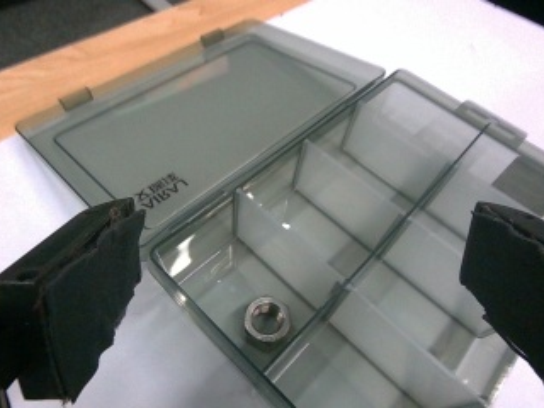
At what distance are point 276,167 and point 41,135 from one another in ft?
0.455

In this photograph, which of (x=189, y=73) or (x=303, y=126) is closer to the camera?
(x=303, y=126)

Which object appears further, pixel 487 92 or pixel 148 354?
pixel 487 92

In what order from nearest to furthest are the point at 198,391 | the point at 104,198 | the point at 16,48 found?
the point at 198,391 < the point at 104,198 < the point at 16,48

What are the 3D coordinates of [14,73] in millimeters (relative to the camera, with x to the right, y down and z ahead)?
(-205, -104, 286)

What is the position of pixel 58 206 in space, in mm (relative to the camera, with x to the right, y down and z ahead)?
(-118, 1, 200)

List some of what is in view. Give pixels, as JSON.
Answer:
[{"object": "box", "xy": [187, 243]}]

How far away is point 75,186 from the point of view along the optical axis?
19.4 cm

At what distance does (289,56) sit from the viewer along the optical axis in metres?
0.284

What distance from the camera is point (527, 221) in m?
0.081

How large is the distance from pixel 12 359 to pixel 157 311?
0.122 metres

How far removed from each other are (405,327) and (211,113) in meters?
0.175

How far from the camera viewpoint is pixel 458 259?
0.162 m

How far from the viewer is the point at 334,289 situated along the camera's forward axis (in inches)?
6.07

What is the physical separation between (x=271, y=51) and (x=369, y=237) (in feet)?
0.580

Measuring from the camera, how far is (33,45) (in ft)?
4.129

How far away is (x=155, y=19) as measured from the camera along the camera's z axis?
13.74 inches

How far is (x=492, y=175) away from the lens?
0.232 m
